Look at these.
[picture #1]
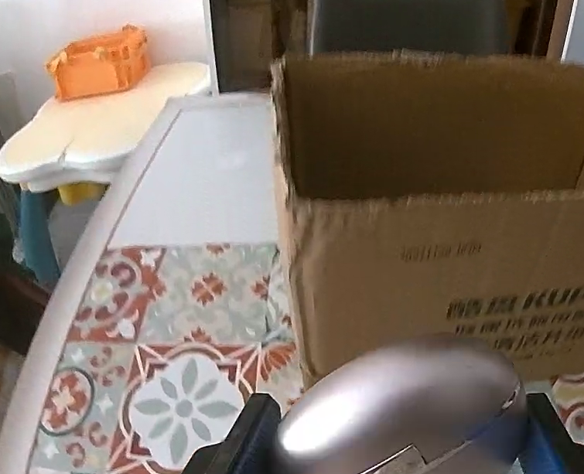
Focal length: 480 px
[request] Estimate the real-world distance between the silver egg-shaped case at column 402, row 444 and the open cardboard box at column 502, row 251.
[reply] 4.6 inches
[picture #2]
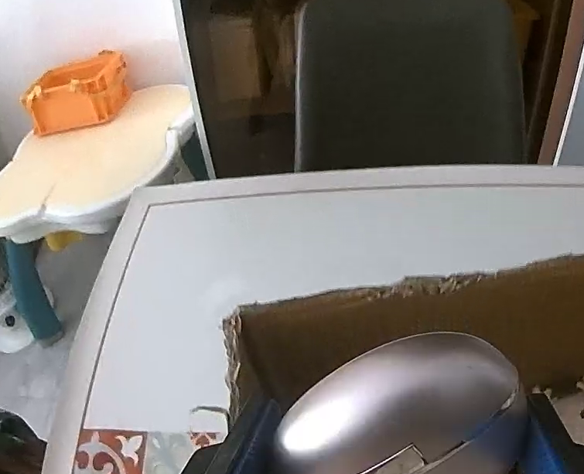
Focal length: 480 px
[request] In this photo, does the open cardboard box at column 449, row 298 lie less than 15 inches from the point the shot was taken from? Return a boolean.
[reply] true
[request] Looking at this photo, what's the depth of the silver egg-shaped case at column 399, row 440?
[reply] 3.5 inches
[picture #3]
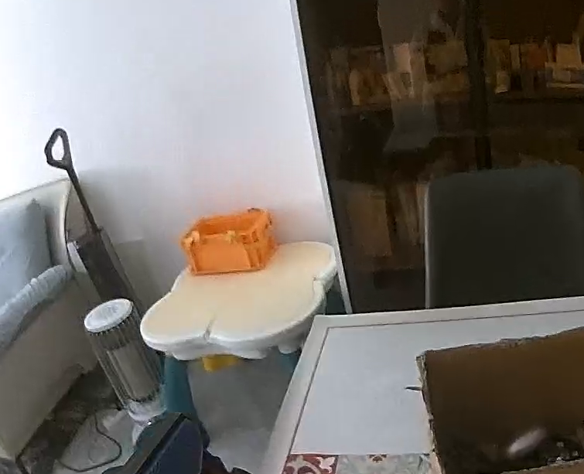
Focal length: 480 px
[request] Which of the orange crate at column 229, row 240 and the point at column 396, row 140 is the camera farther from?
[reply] the orange crate at column 229, row 240
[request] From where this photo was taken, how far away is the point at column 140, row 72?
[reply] 66.6 inches
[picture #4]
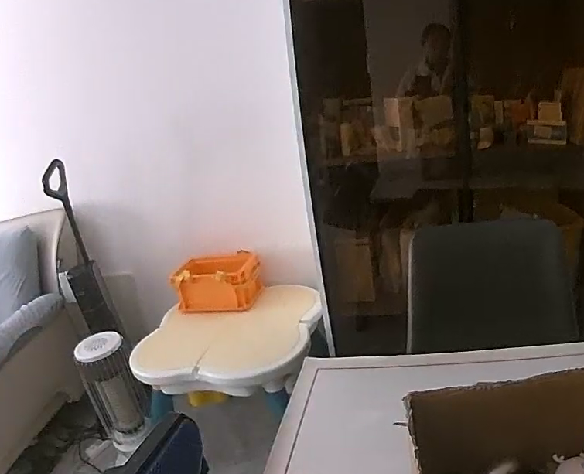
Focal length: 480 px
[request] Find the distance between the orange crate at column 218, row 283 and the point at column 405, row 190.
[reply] 28.0 inches
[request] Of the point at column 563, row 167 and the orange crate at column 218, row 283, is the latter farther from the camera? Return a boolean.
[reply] true
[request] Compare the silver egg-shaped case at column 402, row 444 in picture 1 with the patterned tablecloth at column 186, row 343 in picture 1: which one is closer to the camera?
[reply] the silver egg-shaped case
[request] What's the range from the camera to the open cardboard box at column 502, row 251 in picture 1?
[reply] 6.9 inches
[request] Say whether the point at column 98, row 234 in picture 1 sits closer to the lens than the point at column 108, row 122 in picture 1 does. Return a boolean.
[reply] true
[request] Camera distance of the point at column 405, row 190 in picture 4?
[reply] 52.3 inches
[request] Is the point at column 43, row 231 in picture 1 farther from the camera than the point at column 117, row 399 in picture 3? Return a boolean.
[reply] false
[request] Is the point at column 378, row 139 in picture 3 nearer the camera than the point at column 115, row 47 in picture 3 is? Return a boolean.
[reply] true
